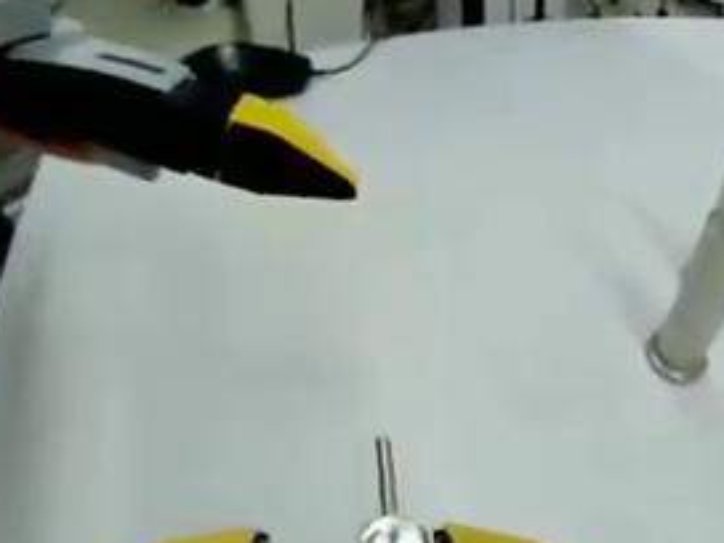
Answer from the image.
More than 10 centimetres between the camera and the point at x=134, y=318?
Yes.

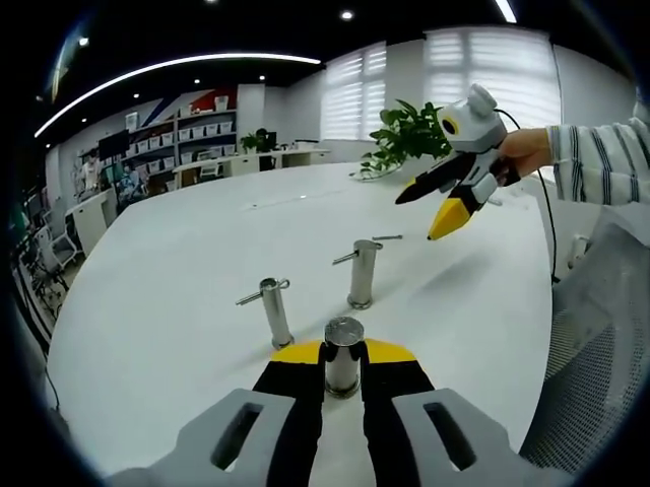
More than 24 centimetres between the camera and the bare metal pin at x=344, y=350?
No.

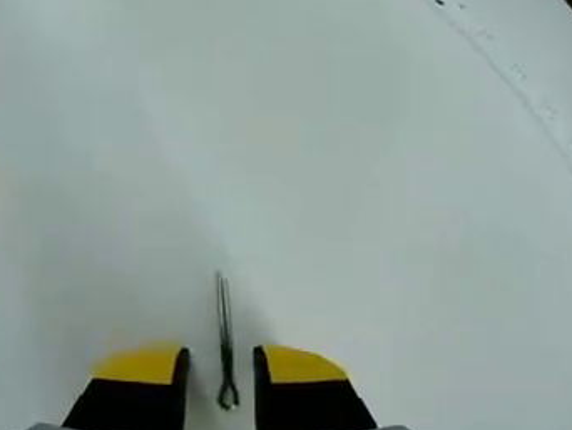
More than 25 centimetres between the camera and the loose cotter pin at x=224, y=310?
No.

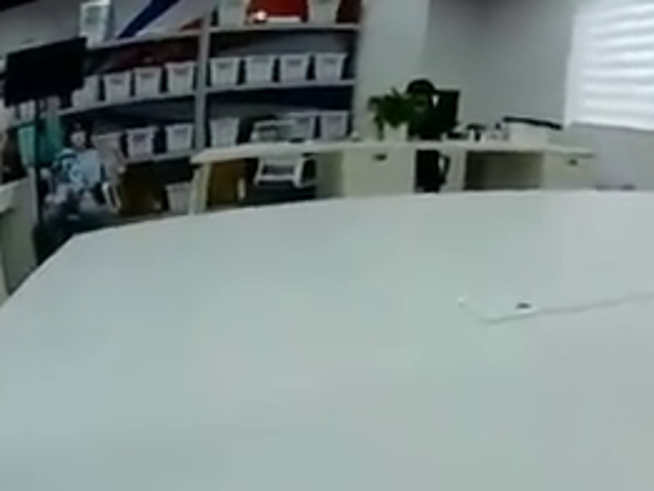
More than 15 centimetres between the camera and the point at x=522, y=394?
Yes.

